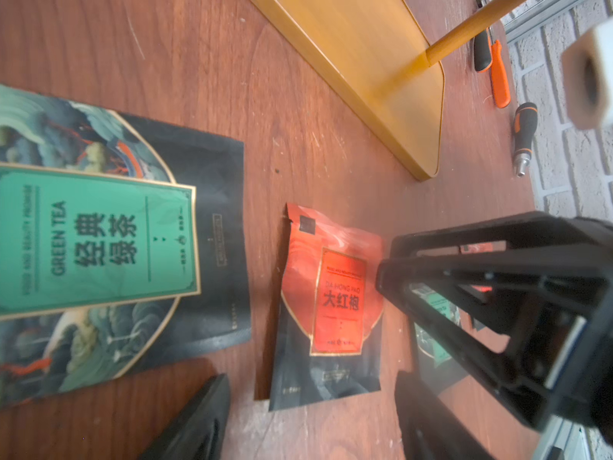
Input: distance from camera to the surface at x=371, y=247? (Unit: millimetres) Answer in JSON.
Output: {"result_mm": 166}
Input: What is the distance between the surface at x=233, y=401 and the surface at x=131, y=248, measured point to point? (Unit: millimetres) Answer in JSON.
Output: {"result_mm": 65}
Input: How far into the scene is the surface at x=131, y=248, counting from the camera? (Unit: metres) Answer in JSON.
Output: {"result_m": 0.085}
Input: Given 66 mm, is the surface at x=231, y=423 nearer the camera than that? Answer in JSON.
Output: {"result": false}
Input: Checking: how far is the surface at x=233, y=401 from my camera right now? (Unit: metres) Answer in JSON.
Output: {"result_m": 0.100}
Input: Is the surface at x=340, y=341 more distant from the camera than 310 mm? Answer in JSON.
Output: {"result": false}
